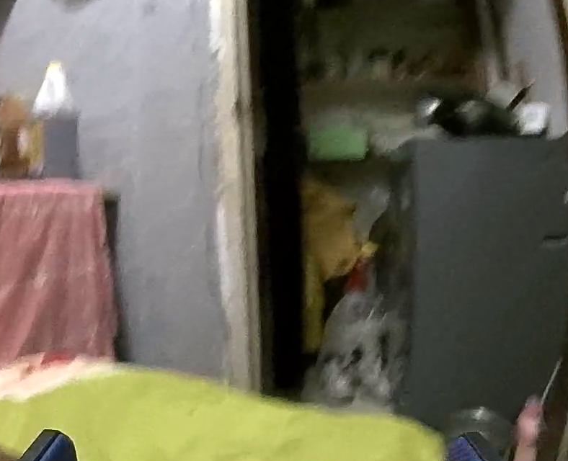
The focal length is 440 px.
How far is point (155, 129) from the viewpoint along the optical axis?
31.33 inches

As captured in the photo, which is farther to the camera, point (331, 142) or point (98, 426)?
point (331, 142)

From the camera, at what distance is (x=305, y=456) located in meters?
0.27

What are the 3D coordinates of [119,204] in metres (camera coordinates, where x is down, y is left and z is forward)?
(-0.058, 0.315, 0.815)

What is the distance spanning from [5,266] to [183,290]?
360 mm

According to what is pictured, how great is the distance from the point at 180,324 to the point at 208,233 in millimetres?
182

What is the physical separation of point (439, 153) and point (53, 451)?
107.8 centimetres

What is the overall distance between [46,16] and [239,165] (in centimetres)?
60.0

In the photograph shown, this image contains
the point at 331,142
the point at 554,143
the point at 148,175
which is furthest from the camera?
the point at 331,142

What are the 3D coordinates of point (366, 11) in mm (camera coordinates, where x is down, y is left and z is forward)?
(-1058, -400, 1918)

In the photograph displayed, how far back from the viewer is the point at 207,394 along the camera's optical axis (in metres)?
0.39

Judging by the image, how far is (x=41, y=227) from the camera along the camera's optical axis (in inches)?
22.99

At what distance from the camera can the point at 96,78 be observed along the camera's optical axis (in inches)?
31.92

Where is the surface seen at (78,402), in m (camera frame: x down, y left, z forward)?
(0.156, 0.193, 0.361)

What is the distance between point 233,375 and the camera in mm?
803

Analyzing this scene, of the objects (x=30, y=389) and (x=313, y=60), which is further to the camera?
(x=313, y=60)

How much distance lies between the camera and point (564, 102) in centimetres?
111.3

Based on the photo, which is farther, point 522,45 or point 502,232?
point 522,45

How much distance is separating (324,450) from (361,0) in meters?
2.11

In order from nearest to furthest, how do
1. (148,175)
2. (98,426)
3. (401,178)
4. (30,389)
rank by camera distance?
1. (98,426)
2. (30,389)
3. (148,175)
4. (401,178)

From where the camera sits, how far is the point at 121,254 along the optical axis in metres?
0.82

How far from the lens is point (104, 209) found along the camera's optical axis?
0.82m

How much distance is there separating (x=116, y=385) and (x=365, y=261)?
1.37 m
